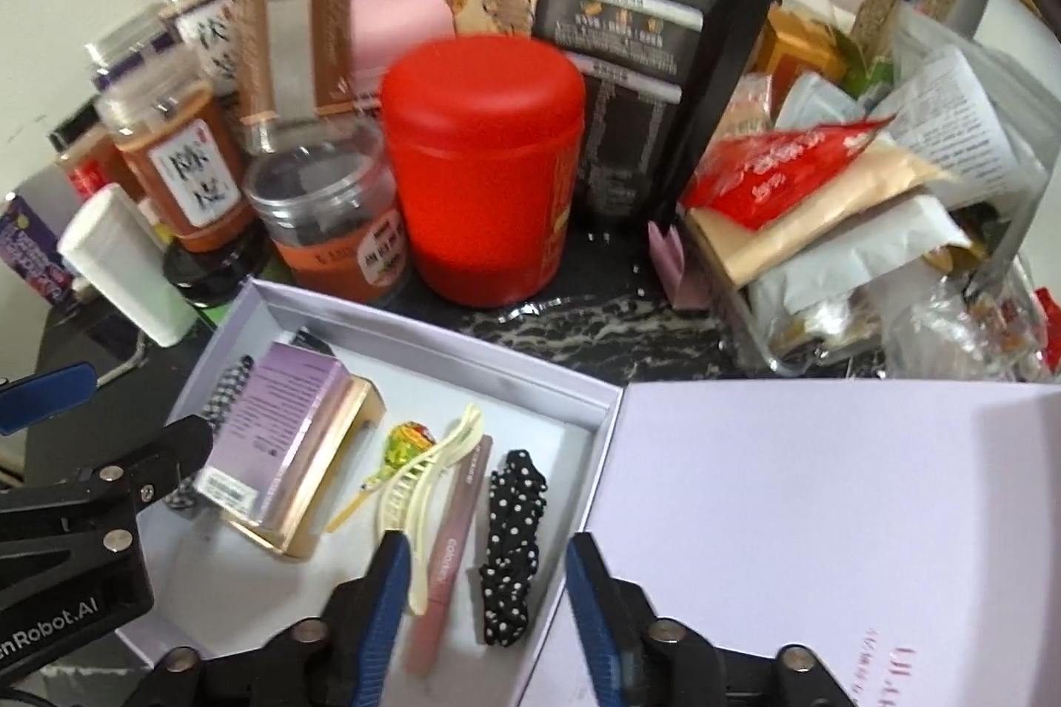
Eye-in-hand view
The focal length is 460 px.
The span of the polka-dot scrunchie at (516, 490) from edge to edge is 2.5 centimeters.
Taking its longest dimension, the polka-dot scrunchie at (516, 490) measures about 9.7 centimeters.
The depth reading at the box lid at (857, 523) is 10.8 centimeters.
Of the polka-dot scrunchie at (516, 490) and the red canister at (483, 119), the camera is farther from the polka-dot scrunchie.
